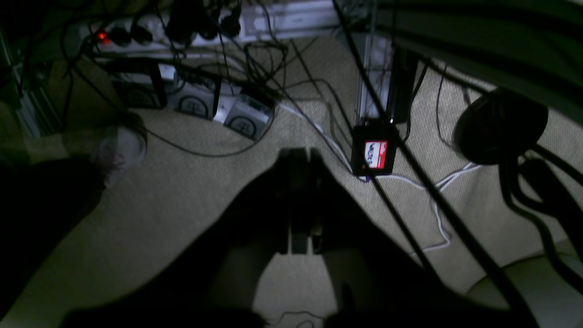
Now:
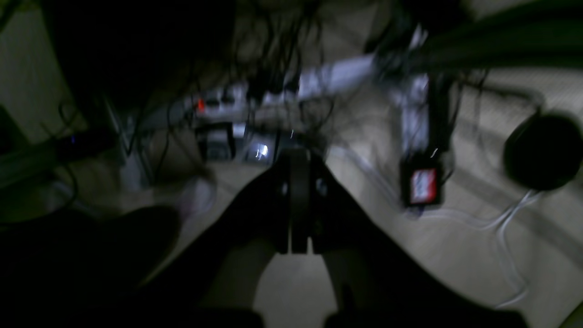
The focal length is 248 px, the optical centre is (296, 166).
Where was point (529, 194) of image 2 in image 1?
[470, 164]
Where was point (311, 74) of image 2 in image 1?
[257, 14]
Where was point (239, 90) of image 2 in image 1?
[156, 22]
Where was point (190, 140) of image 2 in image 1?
[101, 77]
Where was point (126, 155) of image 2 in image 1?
[19, 92]
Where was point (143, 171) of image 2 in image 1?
[45, 114]
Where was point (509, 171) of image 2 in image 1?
[459, 147]
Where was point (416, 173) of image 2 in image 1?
[368, 144]
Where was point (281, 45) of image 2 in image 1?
out of view
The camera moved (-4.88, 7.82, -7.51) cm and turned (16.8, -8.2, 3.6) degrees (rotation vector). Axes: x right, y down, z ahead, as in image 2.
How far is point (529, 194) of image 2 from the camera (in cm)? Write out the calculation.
Match in image 1: (470, 164)
Lens distortion: small
Corrected for the turn = (470, 164) rotated by (-16.8, 8.2, -3.6) degrees = (540, 229)
Shift in y = 229 - 194 = 35 px
Pixels from centre = 229 - 166 = 63 px
Depth = (focal length × move down - pixels from centre × move ahead) / shift = (248 × 7.82 - 63 × (-7.51)) / 35 = (1939.36 - (-473.13)) / 35 = 2412.49 / 35 = 68.9 cm
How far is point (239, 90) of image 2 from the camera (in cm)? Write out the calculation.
Match in image 1: (156, 22)
Lens distortion: small
Corrected for the turn = (156, 22) rotated by (-16.8, 8.2, -3.6) degrees = (206, 119)
Shift in x = 206 - 239 = -33 px
Pixels from centre = 206 - 296 = -90 px
Depth = (focal length × move right - pixels from centre × move ahead) / shift = (248 × (-4.88) - (-90) × (-7.51)) / (-33) = (-1210.24 - 675.9) / (-33) = -1886.14 / (-33) = 57.2 cm
